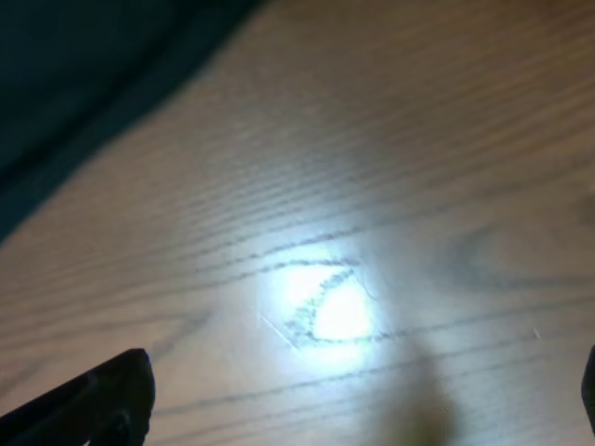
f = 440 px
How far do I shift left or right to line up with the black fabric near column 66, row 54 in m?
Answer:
Left: 0.136 m
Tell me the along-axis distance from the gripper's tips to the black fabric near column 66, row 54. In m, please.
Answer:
0.138 m
